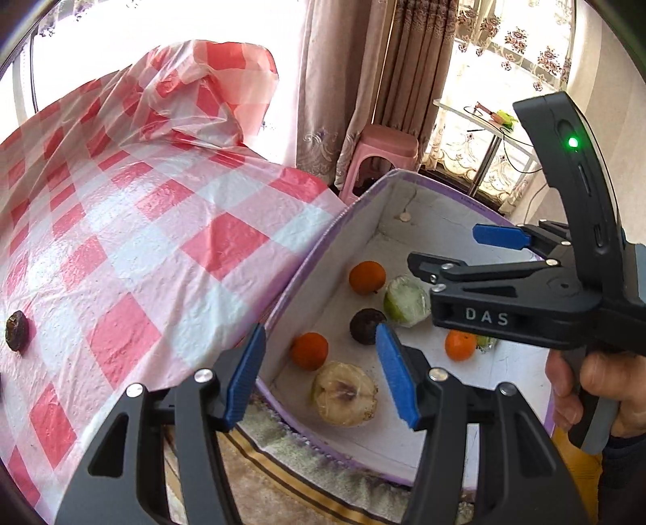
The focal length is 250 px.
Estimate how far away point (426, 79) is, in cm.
95.9
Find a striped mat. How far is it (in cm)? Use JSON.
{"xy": [282, 464], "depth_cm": 10.9}
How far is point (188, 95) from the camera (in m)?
0.250
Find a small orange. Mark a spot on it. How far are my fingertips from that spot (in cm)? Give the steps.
Where the fingertips would meet: at (321, 331), depth ≈ 13.1 cm
Small orange: at (308, 351), depth ≈ 21.7 cm
Forward = object depth - fingertip depth = 21.7 - 13.1 = 8.6 cm
Right of the fingertips ≈ -1.2 cm
Down from the fingertips ≈ 4.3 cm
Distance = √(forward² + right² + down²) = √(8.6² + (-1.2)² + 4.3²) = 9.7 cm
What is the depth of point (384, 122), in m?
1.297
